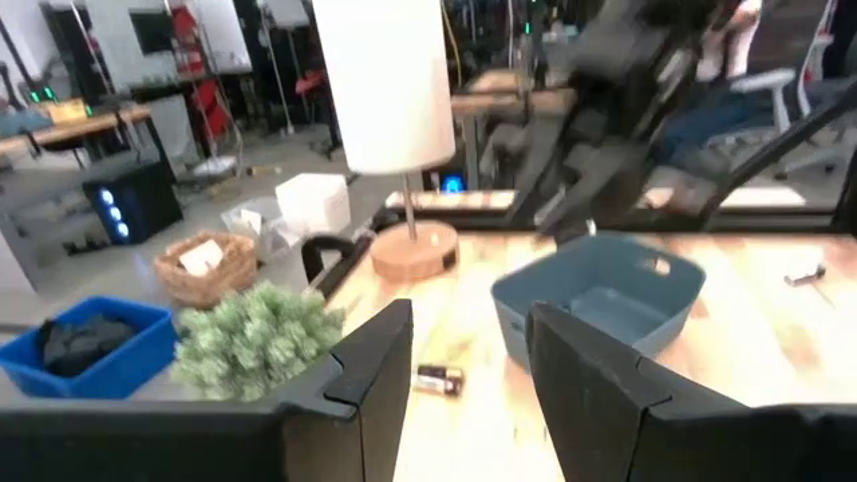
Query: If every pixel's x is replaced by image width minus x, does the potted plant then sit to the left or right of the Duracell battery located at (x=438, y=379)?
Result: Right.
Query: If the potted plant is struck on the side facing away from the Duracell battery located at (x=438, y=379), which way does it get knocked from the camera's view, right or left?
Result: Right.
